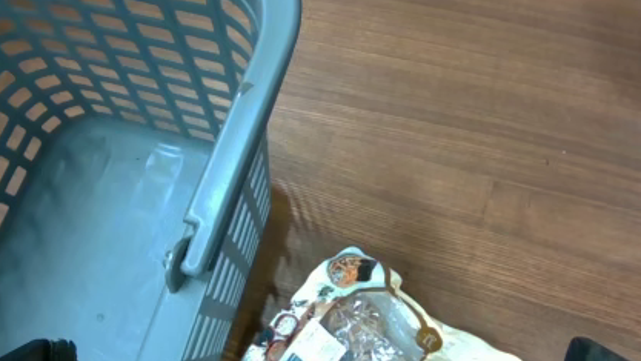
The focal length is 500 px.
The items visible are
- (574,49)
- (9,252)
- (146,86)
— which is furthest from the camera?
(574,49)

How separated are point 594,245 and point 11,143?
54.7 centimetres

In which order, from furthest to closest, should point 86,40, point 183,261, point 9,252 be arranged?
point 9,252 > point 86,40 > point 183,261

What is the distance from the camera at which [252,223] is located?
0.369 m

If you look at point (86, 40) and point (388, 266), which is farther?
point (388, 266)

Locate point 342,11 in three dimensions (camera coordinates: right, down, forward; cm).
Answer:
(2.4, -19.0, 56.4)

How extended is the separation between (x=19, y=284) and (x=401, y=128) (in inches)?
15.54

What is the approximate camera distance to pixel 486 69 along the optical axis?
1.737 ft

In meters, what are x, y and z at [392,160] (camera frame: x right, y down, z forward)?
(0.072, -0.020, 0.499)

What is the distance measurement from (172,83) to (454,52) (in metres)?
0.305

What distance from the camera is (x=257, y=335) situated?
445 millimetres

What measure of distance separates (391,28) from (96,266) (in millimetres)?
390

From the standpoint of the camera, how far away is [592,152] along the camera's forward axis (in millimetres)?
493

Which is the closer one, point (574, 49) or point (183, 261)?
point (183, 261)

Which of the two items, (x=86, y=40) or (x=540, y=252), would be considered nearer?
(x=86, y=40)

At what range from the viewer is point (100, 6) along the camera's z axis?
32.5 centimetres

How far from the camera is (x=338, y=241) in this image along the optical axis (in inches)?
18.63

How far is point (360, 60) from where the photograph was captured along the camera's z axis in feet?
1.773

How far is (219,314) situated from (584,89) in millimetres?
430

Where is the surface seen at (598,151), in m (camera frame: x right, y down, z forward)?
(0.274, -0.029, 0.493)

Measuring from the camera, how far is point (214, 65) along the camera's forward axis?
359 mm

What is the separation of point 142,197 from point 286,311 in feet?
0.577

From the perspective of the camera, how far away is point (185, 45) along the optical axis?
0.335 metres
